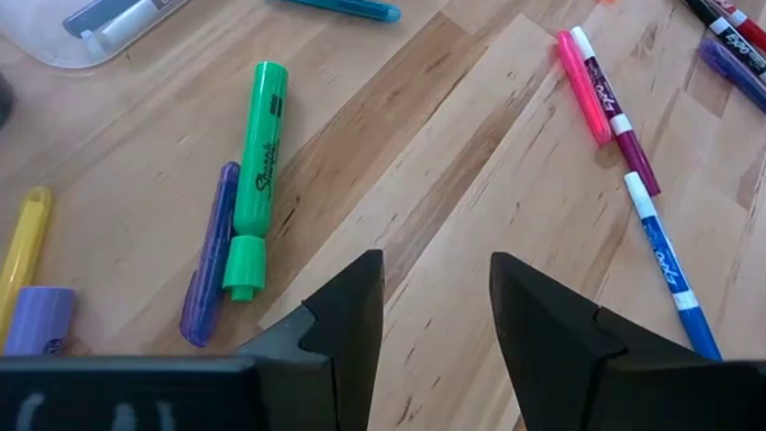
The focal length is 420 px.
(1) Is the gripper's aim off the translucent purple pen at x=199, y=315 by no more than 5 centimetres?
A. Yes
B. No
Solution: B
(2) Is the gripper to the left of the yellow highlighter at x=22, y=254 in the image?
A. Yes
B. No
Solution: B
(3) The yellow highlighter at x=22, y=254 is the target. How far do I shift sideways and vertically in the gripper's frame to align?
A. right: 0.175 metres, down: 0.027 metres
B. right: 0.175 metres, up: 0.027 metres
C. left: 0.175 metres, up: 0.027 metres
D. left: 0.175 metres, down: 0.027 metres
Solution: D
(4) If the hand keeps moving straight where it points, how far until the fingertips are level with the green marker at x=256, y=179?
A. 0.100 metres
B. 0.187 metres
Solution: A
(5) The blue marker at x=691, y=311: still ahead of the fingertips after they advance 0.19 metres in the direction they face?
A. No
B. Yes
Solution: A
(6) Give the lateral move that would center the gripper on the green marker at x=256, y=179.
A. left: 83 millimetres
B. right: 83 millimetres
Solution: A
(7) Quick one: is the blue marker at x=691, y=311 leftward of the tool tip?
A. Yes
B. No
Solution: B
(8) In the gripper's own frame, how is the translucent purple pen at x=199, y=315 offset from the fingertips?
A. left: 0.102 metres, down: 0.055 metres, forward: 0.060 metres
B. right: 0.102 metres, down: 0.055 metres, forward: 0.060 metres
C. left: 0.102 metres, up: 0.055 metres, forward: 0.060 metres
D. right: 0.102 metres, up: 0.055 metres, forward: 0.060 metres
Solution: A
